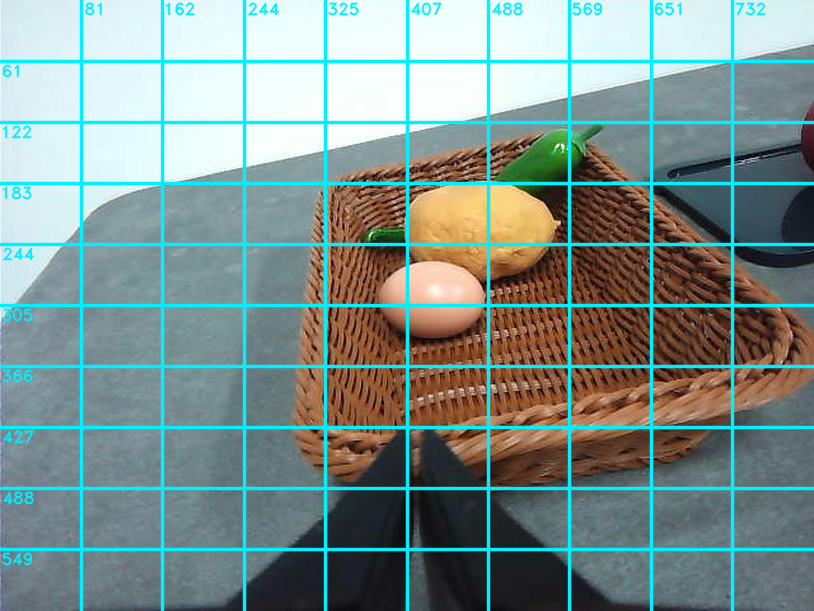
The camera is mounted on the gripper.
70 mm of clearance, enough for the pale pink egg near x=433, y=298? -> yes
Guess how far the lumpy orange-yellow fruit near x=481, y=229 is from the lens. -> roughly 339 mm
